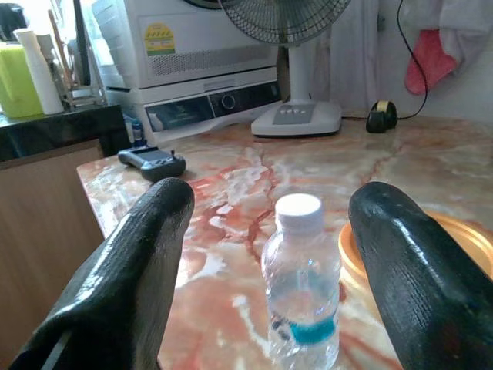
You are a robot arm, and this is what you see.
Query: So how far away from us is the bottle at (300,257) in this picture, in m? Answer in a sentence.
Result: The z-distance from the camera to the bottle at (300,257) is 0.191 m.
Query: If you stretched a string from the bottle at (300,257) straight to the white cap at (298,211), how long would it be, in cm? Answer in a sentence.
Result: The bottle at (300,257) and the white cap at (298,211) are 2.9 cm apart.
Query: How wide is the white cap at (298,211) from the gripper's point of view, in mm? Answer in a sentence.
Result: The white cap at (298,211) is roughly 28 mm across.
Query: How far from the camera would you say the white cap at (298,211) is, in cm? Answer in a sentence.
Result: The white cap at (298,211) is at a depth of 18.7 cm.
